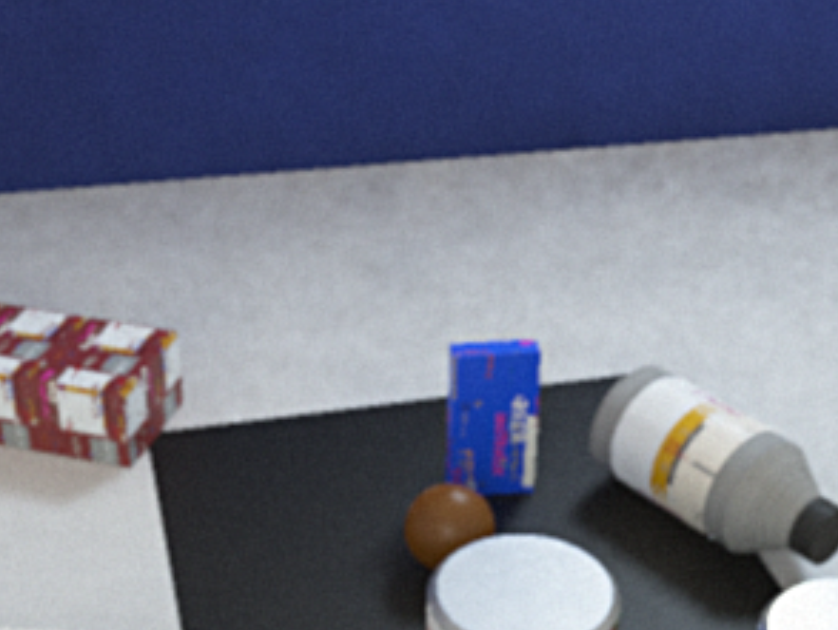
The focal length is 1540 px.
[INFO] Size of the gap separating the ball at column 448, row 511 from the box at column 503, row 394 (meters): 0.033
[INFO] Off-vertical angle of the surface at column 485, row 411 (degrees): 0
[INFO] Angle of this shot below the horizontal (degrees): 29
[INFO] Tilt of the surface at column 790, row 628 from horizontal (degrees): 0
